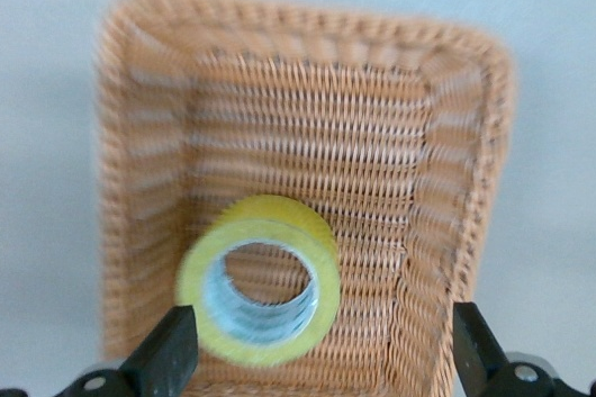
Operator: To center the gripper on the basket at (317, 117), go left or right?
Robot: left
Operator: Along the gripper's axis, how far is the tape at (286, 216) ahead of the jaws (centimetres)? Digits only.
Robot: 13.5
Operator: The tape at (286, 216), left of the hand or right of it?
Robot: left
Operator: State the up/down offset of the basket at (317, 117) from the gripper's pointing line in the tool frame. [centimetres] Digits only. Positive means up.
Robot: 6.7
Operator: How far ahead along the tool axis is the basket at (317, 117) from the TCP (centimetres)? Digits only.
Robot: 15.4
